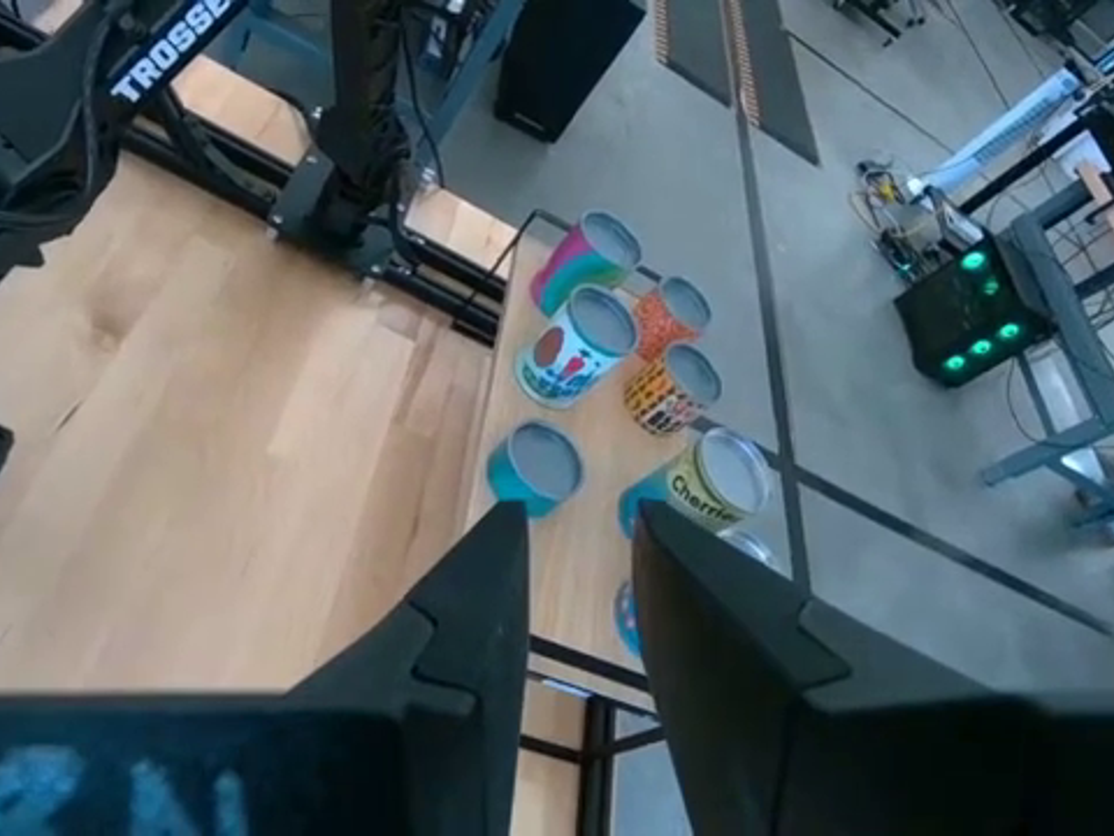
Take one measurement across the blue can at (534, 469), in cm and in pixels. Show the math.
Physical size ≈ 6.1 cm
Opposite edges: (504, 440), (565, 500)
Size in pixels = sqrt((565 - 504)^2 + (500 - 440)^2) = 86 px
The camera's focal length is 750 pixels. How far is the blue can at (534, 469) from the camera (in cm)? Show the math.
Distance from the camera = focal length * physical size / size in pixels = 750 * 6.1 / 86 = 53.2 cm
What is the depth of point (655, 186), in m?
3.161
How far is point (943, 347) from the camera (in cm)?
349.5
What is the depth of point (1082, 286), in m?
3.508
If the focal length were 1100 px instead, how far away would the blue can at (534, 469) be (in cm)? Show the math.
Distance from the camera = focal length * physical size / size in pixels = 1100 * 6.1 / 86 = 78.0 cm
